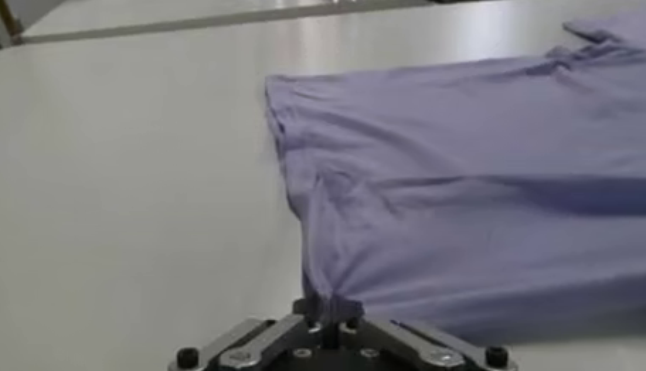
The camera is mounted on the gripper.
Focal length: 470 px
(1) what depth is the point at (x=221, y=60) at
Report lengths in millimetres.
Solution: 507 mm
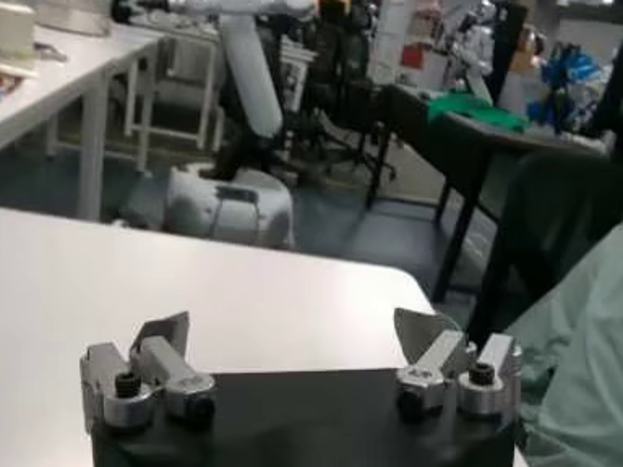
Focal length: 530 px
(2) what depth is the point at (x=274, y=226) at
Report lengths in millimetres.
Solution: 2276 mm
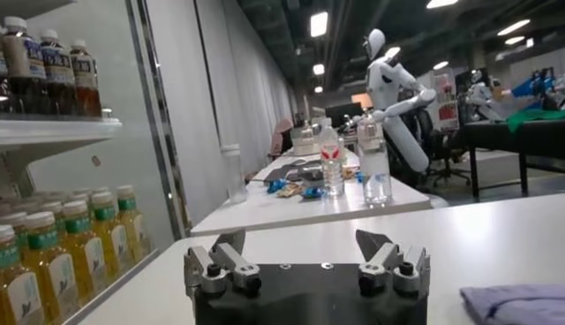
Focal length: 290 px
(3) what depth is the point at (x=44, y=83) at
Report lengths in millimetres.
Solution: 580 mm
